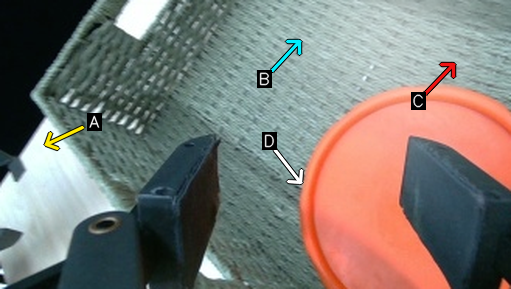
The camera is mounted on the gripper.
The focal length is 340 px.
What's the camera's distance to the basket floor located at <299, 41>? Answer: 30.5 cm
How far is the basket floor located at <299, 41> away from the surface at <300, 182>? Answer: 13.2 cm
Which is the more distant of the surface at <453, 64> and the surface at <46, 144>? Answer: the surface at <46, 144>
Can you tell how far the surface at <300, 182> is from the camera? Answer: 26.1 cm
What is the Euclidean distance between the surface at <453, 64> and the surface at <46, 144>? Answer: 52.9 cm
